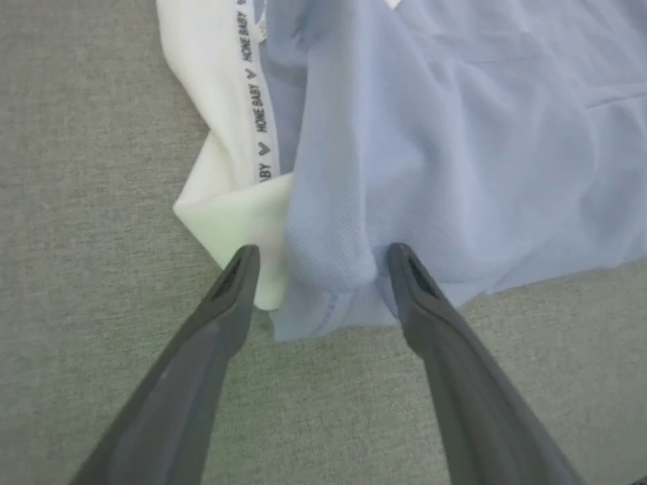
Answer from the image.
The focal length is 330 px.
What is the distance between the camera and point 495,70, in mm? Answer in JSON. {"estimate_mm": 159}
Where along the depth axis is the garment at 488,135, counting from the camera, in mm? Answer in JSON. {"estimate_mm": 144}
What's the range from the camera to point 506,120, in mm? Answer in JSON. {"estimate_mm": 144}
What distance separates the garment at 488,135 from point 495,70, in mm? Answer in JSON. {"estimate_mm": 43}
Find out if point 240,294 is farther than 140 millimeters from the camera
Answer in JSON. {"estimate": false}
